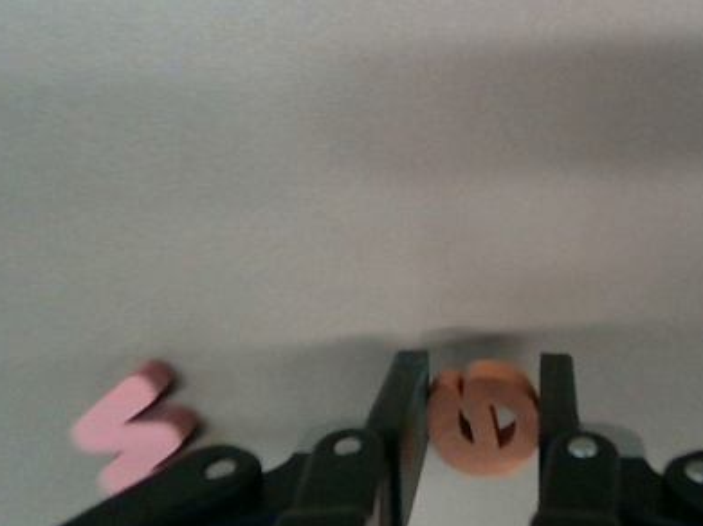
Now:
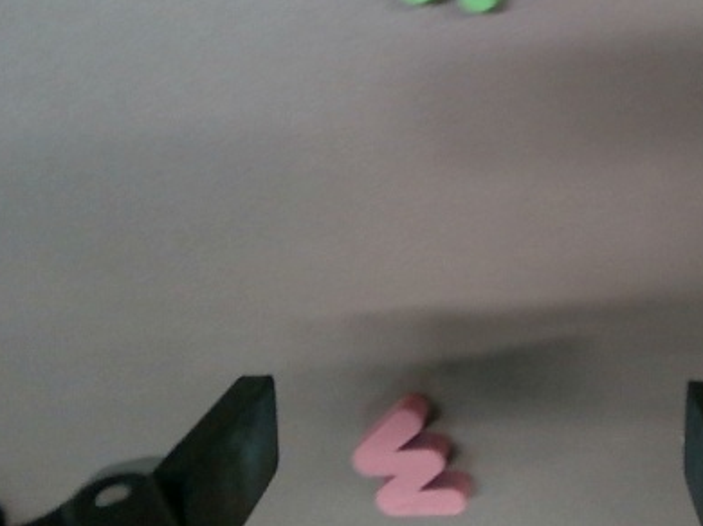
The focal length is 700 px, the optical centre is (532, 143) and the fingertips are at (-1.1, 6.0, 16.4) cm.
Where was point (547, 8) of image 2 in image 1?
out of view
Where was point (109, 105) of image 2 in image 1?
out of view
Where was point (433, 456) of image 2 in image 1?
[170, 433]
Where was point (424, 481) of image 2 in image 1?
[155, 461]
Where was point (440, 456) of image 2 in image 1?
[178, 434]
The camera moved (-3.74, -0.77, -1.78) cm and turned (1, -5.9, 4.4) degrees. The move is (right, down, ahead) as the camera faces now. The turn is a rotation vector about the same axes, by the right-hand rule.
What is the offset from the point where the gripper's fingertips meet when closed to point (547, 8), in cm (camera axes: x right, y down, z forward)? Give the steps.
Match in image 1: out of view, so can't triangulate
Depth by eye ≈ 17.2 cm
Right of the camera = (x - centre x) × depth / focal length = (547 - 532) × 17.2 / 700 = 0.4 cm
Down from the camera = (y - centre y) × depth / focal length = (8 - 143) × 17.2 / 700 = -3.3 cm
Offset = (right, down, depth) - fingertips = (0.4, -3.3, 17.2) - (-1.1, 6.0, 16.4) = (1.5, -9.3, 0.8) cm
Between the fingers? no
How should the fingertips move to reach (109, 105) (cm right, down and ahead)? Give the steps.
Match in image 1: out of view, so can't triangulate
Depth by eye ≈ 18.2 cm
Right of the camera = (x - centre x) × depth / focal length = (109 - 532) × 18.2 / 700 = -11.0 cm
Down from the camera = (y - centre y) × depth / focal length = (105 - 143) × 18.2 / 700 = -1.0 cm
Offset = (right, down, depth) - fingertips = (-11.0, -1.0, 18.2) - (-1.1, 6.0, 16.4) = (-9.9, -7.0, 1.8) cm
Between the fingers? no
